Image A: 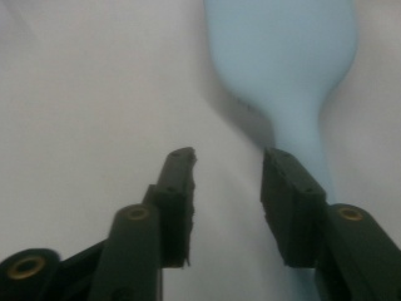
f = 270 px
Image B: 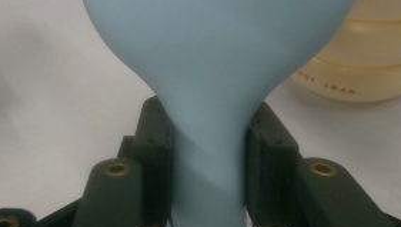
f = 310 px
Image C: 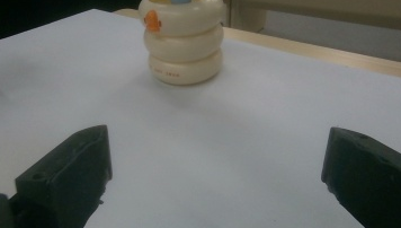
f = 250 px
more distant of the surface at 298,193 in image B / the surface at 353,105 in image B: the surface at 353,105 in image B
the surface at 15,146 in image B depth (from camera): 0.23 m
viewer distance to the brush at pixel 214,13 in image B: 0.07 m
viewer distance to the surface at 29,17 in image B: 0.34 m
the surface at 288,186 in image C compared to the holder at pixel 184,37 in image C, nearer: the surface at 288,186 in image C
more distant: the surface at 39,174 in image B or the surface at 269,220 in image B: the surface at 39,174 in image B
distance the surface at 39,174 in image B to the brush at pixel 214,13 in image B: 0.20 m
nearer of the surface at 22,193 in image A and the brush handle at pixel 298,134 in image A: the brush handle at pixel 298,134 in image A
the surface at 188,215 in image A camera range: 0.08 m
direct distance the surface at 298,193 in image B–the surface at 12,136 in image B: 0.24 m
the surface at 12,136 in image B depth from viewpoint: 0.24 m
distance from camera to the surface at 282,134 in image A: 0.11 m
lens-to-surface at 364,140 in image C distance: 0.08 m
